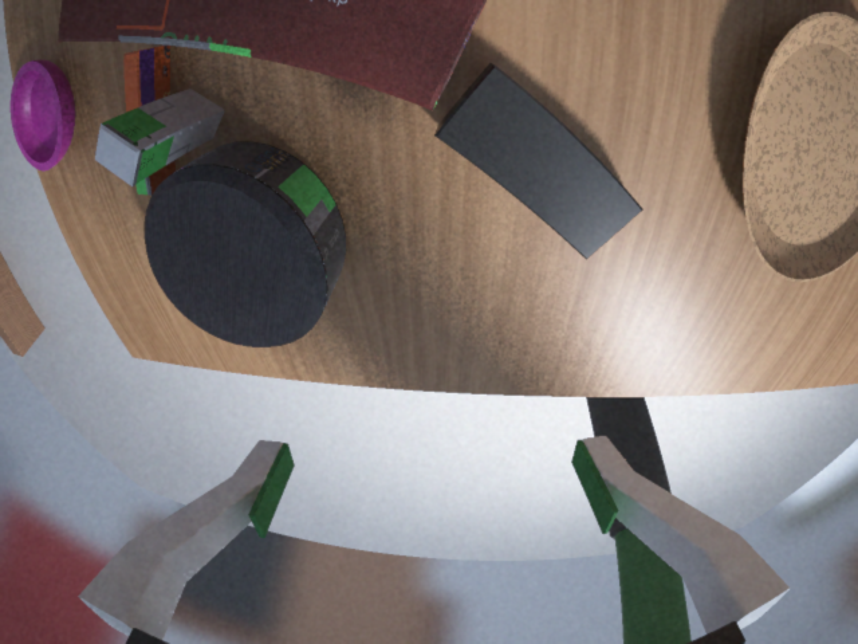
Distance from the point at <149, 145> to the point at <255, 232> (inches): 1.8
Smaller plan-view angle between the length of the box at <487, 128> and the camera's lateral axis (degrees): 36
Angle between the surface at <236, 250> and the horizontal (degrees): 0
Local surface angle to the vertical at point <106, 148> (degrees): 90
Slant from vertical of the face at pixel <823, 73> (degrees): 90
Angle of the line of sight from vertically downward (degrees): 42
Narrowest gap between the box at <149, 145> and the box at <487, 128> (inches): 3.3
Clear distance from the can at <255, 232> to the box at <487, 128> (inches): 1.9
